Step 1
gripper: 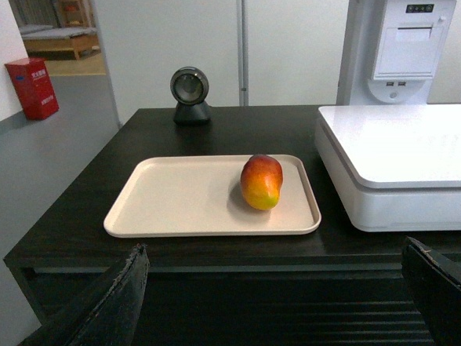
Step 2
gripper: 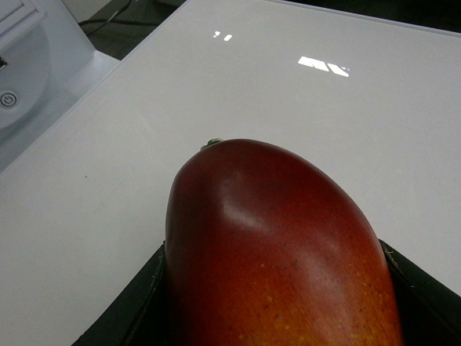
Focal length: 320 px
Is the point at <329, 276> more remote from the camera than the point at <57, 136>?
No.
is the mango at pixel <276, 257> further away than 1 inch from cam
Yes.
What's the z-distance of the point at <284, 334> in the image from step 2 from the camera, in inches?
2.4
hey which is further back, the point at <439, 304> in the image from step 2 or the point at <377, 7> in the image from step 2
point at <377, 7> in the image from step 2
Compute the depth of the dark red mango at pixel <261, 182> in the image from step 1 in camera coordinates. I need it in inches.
17.3
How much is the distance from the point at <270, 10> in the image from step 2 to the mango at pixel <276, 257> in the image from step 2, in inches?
9.1
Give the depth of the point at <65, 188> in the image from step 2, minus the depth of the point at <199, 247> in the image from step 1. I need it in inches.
-7.9
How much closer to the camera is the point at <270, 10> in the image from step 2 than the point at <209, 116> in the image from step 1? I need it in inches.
21.7
